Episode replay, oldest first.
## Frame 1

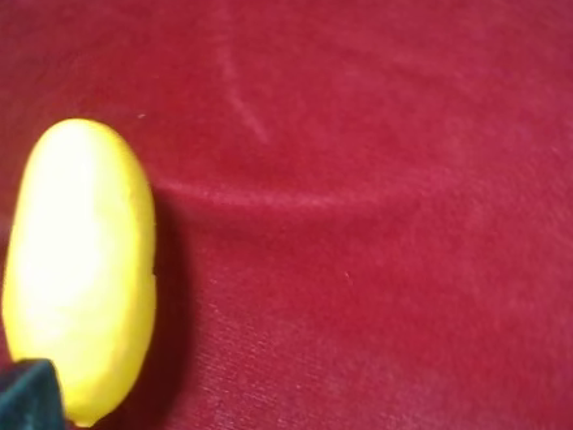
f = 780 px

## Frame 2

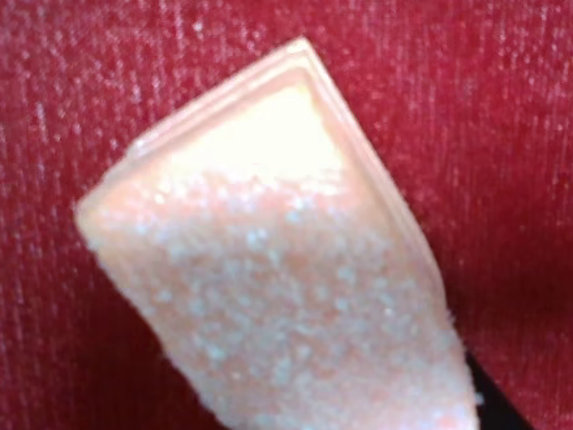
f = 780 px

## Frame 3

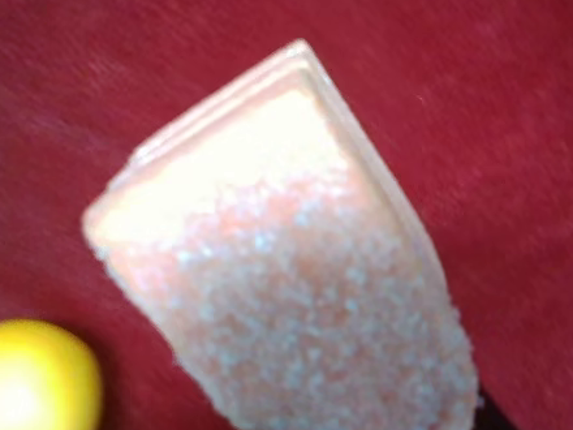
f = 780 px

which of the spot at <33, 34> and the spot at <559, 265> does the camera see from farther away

spot at <559, 265>

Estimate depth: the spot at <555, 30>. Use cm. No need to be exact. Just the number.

23

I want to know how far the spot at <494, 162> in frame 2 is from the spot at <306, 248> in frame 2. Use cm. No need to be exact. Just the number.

4

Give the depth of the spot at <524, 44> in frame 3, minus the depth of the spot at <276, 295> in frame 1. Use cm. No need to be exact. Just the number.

-14

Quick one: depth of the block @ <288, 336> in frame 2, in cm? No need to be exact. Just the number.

8

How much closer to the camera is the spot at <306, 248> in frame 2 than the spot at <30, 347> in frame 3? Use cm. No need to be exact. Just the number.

14

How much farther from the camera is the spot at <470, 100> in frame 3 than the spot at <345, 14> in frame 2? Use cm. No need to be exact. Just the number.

13

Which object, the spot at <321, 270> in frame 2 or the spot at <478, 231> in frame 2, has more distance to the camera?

spot at <478, 231> in frame 2

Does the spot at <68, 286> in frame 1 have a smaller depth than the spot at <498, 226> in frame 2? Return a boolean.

False

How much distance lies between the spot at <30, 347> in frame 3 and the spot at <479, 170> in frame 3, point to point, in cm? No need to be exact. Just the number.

14

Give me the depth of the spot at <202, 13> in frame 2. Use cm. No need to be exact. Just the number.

11

